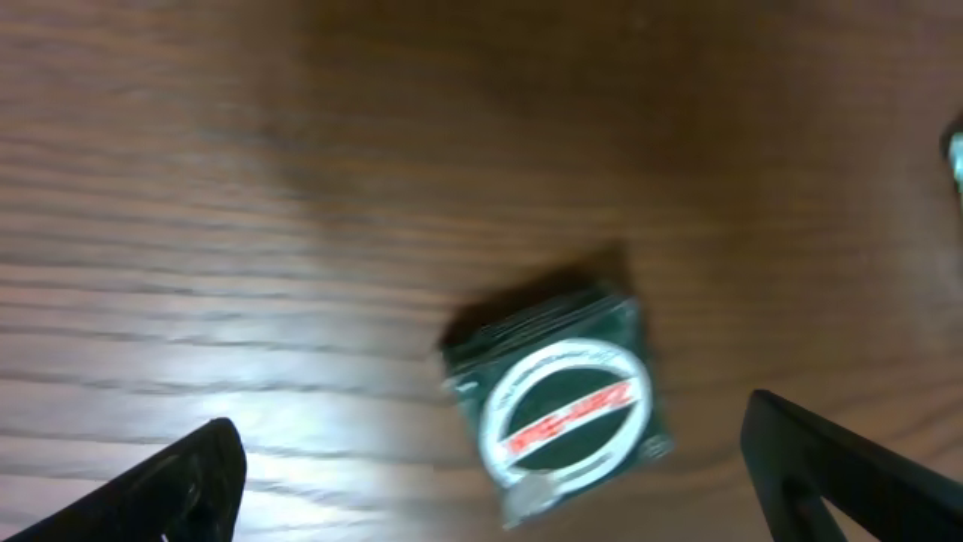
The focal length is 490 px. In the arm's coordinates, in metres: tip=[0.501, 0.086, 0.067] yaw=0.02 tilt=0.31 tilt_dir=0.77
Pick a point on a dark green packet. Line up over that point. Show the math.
Dark green packet: at (560, 398)
Where the gripper would land: (428, 327)
Gap right in the image ≈ 0.039 m
Gap up in the image ≈ -0.018 m
Image right, in the arm's axes = (cos(yaw), sin(yaw)) = (cos(0.02), sin(0.02)) = (1.000, 0.020)
Image up, in the arm's axes = (-sin(yaw), cos(yaw)) = (-0.020, 1.000)
Move = gap right × image right + gap up × image up = 0.039 × (1.000, 0.020) + (-0.018) × (-0.020, 1.000) = (0.039, -0.017) m
New position = tip + move = (0.501, 0.086) + (0.039, -0.017) = (0.540, 0.069) m
Distance to move = √(0.039² + (-0.017)²) = 0.043 m
Lined up before moving (within 0.02 m)? 0.043 ≥ 0.02, so no
